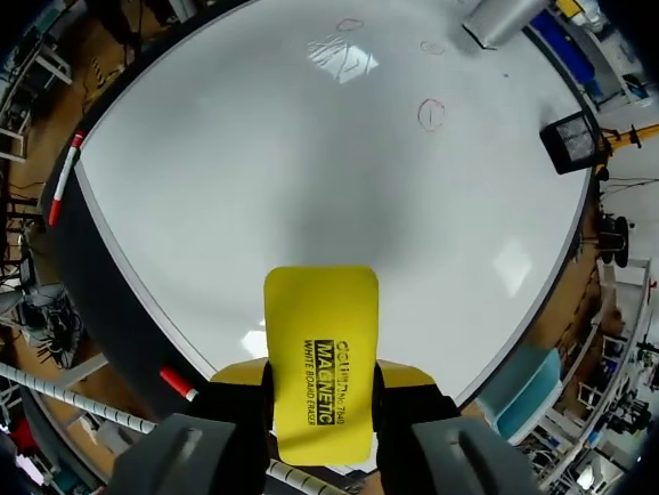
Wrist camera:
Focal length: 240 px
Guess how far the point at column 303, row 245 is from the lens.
19.8 centimetres
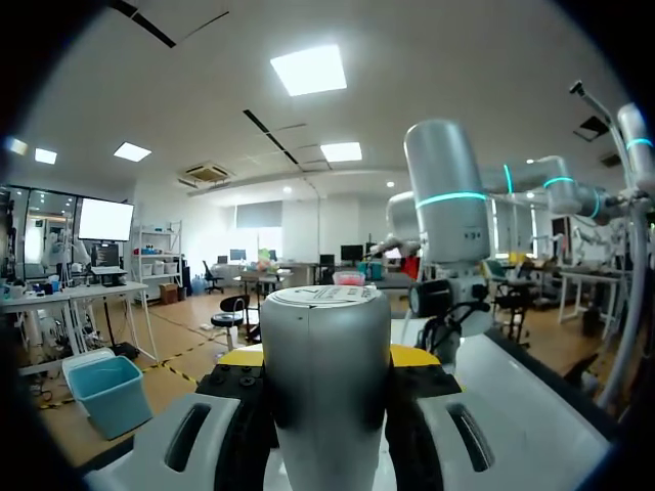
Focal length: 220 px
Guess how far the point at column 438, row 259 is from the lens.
23.0 centimetres
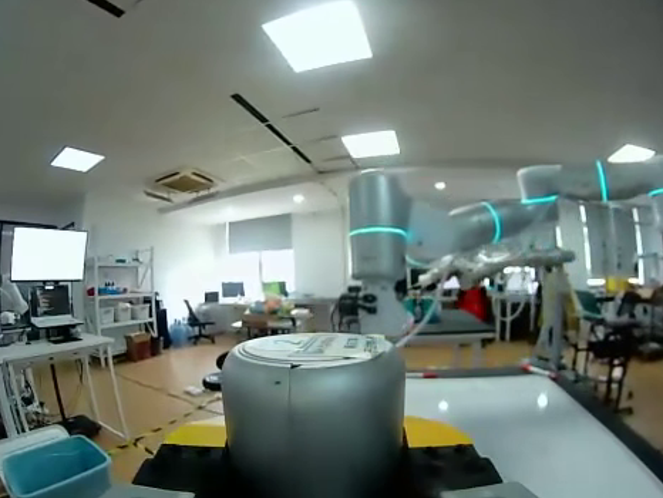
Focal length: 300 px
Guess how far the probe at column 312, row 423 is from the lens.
5.9 centimetres
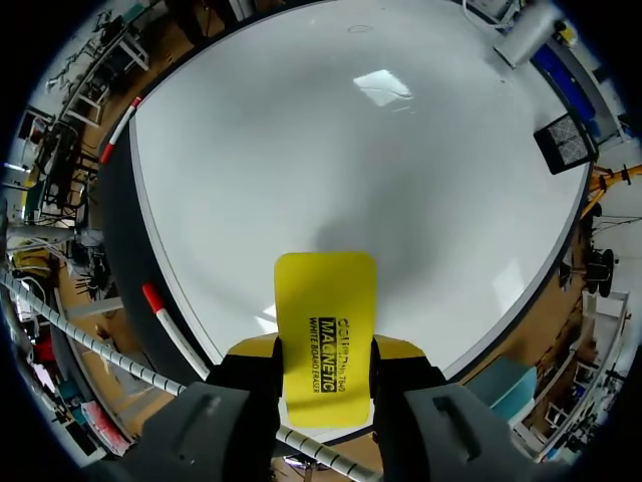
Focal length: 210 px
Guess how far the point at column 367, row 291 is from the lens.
9.5 centimetres
